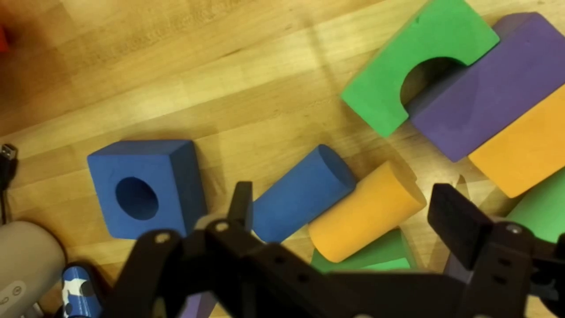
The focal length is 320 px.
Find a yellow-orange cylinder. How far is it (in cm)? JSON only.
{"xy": [362, 214], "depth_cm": 20.7}
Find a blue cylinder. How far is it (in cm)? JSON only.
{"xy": [299, 194], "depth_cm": 21.9}
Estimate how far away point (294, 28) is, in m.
0.22
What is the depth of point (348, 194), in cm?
21.7
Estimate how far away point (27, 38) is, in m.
0.27
